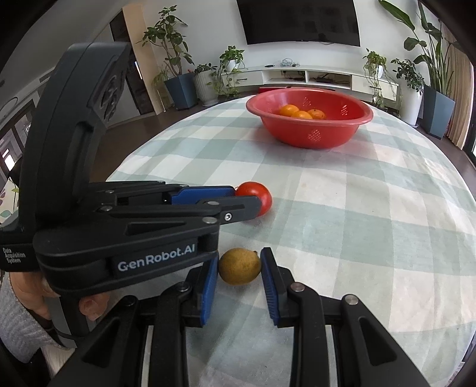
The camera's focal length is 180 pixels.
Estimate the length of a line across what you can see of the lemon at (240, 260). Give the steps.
Physical size ≈ 2.5 cm
Edges: (240, 247), (240, 285)
Size in the image = 285 - 247 = 38 px
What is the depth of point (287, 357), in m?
0.082
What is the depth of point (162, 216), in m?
0.082
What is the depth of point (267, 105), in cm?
28.2
